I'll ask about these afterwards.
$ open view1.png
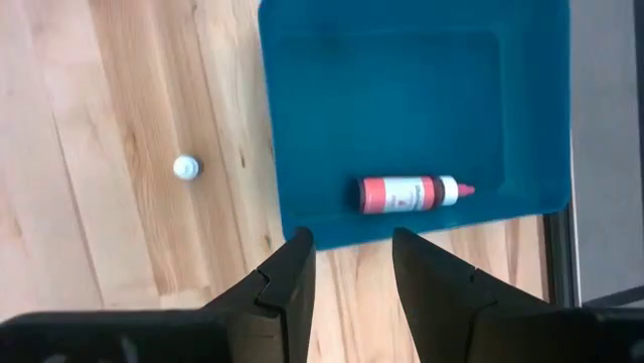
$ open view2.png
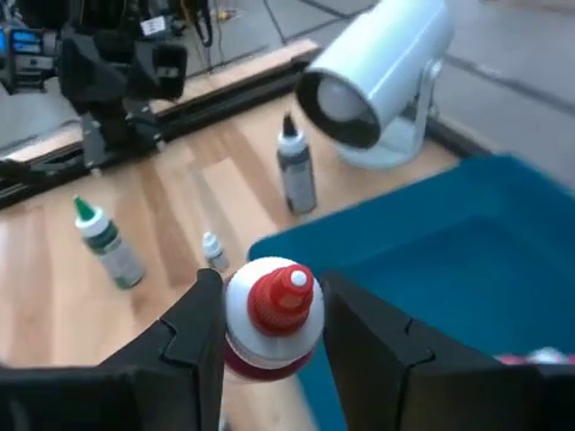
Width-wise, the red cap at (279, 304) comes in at 1.5 cm.
